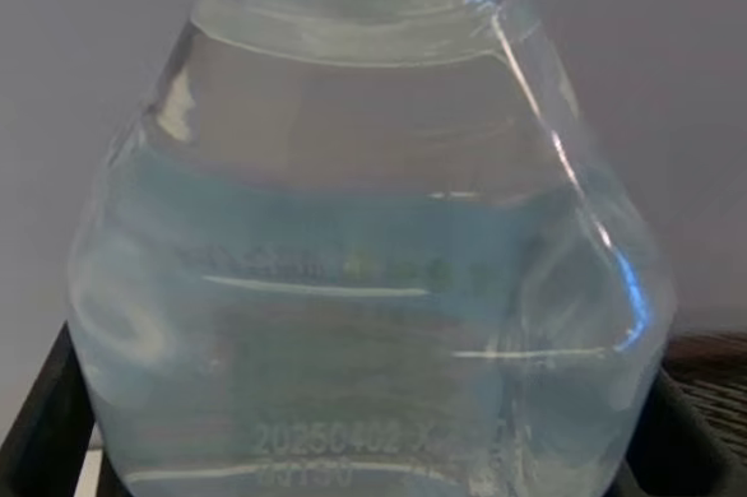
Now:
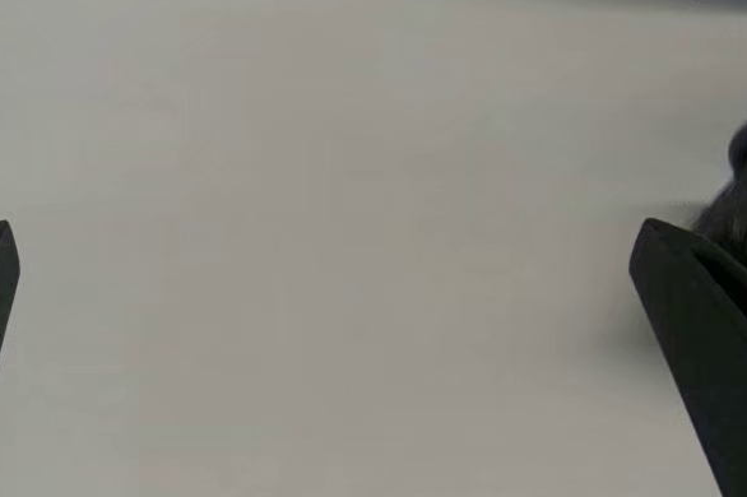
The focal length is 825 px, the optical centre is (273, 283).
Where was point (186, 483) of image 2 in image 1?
out of view
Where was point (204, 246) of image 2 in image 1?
out of view
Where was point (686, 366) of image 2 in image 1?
on the gripper
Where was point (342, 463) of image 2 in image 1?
out of view
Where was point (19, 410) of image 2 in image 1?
out of view
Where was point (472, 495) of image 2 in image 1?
out of view
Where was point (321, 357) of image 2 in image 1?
out of view
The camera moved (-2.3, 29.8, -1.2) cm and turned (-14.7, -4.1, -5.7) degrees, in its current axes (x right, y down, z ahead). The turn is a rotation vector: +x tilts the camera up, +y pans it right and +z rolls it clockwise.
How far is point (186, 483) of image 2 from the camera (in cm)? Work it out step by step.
Match in image 1: out of view, so can't triangulate
Depth by eye ≈ 20.7 cm
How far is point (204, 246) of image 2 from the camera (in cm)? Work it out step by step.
Match in image 1: out of view, so can't triangulate
Depth by eye ≈ 25.5 cm
